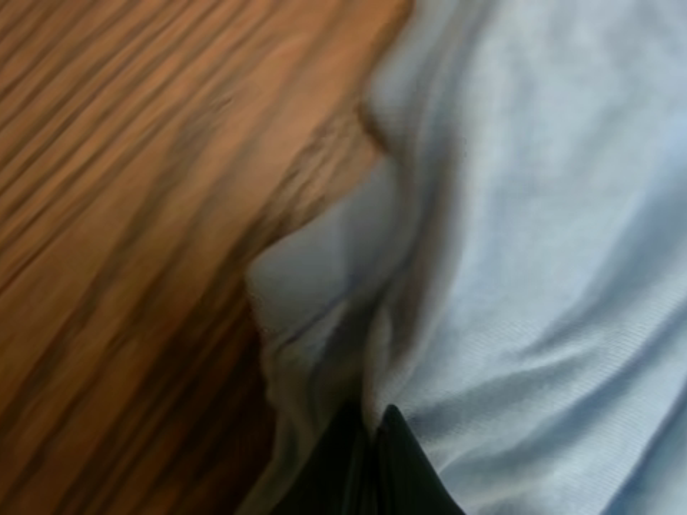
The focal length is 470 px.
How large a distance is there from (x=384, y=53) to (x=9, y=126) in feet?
0.285

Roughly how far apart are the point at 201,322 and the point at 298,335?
0.023m

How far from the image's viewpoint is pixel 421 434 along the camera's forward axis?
10.9 cm

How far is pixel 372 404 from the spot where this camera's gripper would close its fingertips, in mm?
12

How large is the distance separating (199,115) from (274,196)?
25 millimetres

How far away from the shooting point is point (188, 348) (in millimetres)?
110

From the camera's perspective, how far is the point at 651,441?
115 millimetres

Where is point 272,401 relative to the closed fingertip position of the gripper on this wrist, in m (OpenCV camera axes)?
(-0.022, 0.000, 0.016)

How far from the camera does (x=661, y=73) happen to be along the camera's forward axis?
11.6cm

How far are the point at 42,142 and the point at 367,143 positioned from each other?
0.073 m

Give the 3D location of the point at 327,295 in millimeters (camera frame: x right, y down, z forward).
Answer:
(-4, 9, 112)

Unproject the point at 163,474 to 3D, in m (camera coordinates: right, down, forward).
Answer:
(-0.041, 0.050, 0.110)

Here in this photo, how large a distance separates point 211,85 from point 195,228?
33 mm

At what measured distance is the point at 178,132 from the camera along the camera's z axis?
110 mm

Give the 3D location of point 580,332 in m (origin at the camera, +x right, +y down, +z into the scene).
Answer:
(0.059, 0.019, 0.113)

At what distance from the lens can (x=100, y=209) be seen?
0.357 ft

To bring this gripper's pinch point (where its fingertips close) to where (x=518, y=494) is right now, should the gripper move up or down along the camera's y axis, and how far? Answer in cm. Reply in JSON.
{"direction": "down", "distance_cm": 2.4}

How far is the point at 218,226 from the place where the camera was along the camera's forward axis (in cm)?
11.0

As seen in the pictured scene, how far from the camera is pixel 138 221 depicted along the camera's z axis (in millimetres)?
109

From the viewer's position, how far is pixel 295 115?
111 mm

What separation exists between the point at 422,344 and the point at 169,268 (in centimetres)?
6.1

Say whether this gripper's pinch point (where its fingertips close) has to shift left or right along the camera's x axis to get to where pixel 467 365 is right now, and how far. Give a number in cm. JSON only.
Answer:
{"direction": "right", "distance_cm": 2.5}
